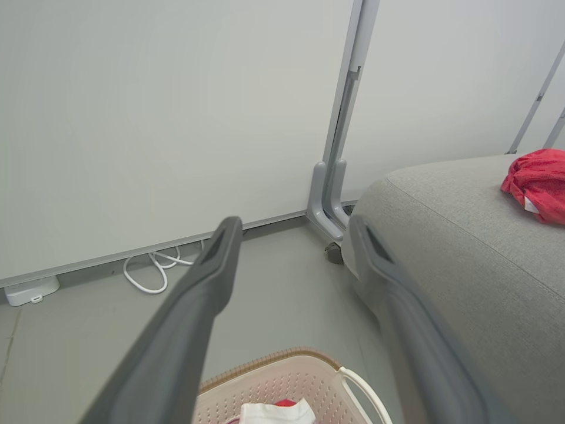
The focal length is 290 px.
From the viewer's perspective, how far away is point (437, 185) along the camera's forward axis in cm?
50.4

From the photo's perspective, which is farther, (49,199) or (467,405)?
(49,199)

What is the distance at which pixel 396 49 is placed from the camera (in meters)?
0.727

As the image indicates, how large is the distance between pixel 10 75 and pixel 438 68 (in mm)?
1001

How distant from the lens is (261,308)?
678 millimetres

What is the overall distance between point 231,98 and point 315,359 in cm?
51.7

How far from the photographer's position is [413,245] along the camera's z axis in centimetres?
47.4

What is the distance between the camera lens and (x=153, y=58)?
0.505 meters

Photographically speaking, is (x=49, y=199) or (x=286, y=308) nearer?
(x=49, y=199)

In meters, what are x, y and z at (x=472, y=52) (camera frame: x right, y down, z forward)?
(0.614, -0.517, 0.851)

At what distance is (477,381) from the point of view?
0.050m

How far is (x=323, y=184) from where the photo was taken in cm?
88.6

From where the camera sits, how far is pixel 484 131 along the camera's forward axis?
113.5 cm

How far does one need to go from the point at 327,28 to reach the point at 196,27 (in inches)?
11.34

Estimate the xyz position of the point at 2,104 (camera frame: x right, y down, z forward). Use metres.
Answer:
(-0.430, -0.165, 0.446)

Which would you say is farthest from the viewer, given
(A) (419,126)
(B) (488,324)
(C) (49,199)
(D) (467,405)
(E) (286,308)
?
(A) (419,126)

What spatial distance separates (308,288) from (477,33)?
930 mm

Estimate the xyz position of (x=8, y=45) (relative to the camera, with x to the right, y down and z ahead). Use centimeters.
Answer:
(-39.6, -24.1, 41.2)

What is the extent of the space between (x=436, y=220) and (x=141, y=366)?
481 millimetres

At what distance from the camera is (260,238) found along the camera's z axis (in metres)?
0.886

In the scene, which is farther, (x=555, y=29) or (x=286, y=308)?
(x=555, y=29)

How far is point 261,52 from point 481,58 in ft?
2.610

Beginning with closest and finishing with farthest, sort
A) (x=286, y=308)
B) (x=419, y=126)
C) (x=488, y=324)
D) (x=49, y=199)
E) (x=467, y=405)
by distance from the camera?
(x=467, y=405) < (x=488, y=324) < (x=49, y=199) < (x=286, y=308) < (x=419, y=126)
